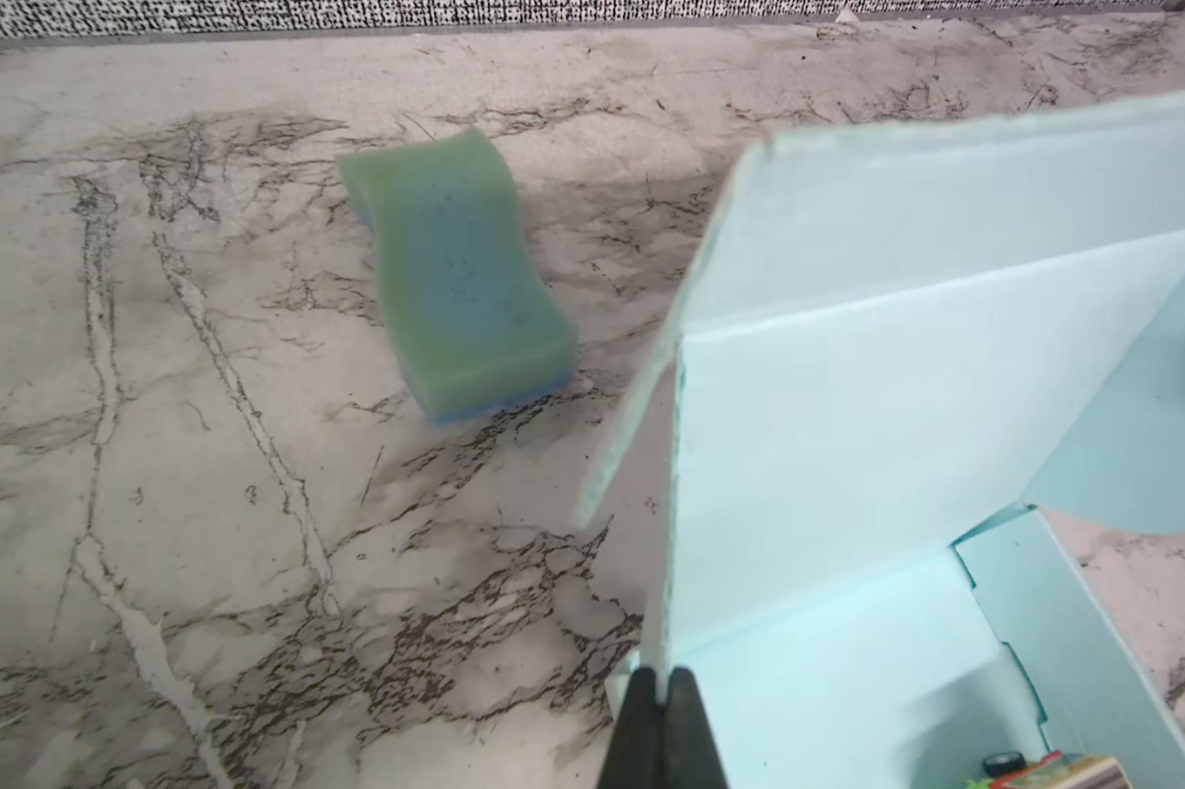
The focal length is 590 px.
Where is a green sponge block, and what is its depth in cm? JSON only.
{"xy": [484, 339], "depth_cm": 20.8}
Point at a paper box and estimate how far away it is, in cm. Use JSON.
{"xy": [977, 320], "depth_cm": 11.6}
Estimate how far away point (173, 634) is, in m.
0.179
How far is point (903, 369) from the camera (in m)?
0.118
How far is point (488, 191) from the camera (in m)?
0.239
